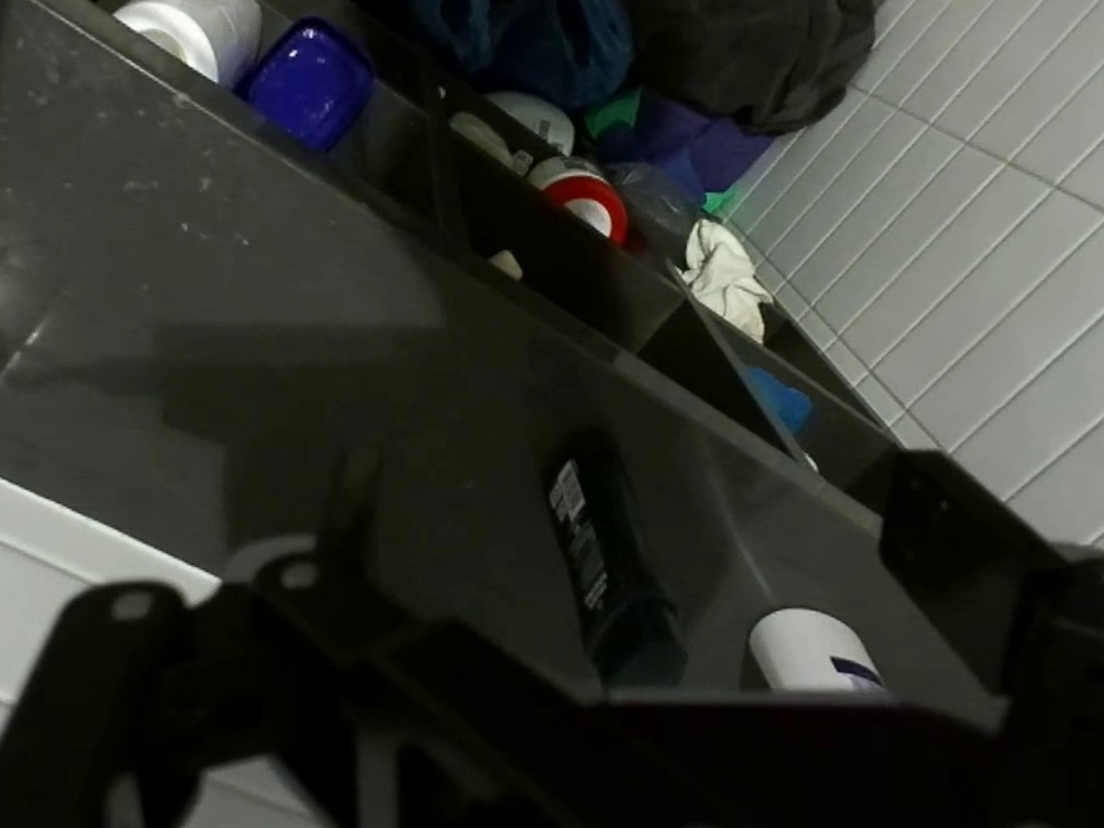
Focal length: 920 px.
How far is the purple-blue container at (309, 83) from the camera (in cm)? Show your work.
Real span ≈ 7.0 cm
Opposite edges: (270, 50), (357, 115)
Span in the image = √((357 − 270)² + (115 − 50)²) = 109 px
Distance from the camera = focal length × real span ÷ span in the image = 920 × 7.0 ÷ 109 = 59.1 cm
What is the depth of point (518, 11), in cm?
101.2
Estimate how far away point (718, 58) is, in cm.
120.0
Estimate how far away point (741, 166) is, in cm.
132.0
